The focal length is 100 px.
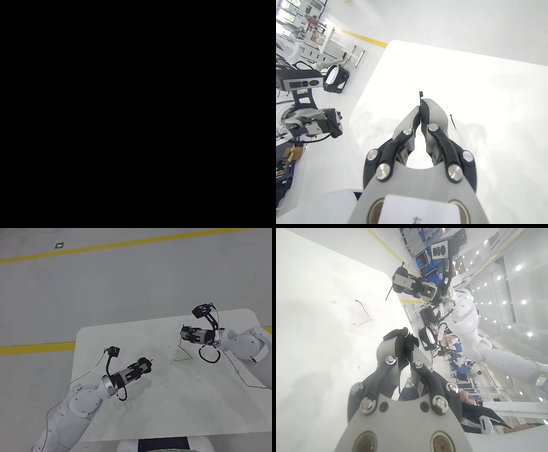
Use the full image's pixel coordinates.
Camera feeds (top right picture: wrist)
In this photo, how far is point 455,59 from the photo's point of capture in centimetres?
32.3

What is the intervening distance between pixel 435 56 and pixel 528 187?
0.425 metres

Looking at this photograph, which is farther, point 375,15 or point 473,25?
point 375,15

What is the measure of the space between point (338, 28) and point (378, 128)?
5.699 meters

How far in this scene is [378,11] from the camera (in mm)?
2399

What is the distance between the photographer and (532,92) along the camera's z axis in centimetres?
20.8

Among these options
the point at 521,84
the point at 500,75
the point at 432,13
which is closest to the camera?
the point at 521,84

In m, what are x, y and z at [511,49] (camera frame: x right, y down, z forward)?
(0.785, -0.480, 0.817)

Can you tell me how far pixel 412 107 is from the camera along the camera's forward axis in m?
0.371

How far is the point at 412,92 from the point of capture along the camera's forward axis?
39.0 centimetres

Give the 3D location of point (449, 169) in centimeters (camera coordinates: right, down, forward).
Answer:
(1.7, 3.8, 5.5)

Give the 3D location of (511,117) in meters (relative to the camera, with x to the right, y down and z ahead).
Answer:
(0.208, 0.029, 0.217)

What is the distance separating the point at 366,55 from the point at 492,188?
9.356 feet

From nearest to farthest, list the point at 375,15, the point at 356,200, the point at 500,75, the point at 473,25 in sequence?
the point at 500,75 < the point at 356,200 < the point at 473,25 < the point at 375,15

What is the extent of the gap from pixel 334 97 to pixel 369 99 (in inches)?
118.64

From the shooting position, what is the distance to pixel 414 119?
0.340 ft

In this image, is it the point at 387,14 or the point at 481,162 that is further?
the point at 387,14

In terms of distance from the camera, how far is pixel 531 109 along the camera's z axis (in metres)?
0.203

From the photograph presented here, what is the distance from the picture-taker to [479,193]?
216 millimetres

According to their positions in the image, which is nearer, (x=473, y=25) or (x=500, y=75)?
(x=500, y=75)

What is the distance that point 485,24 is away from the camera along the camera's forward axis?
977 mm

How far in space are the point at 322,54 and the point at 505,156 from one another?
3978 millimetres

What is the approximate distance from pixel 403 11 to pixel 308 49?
2431 millimetres
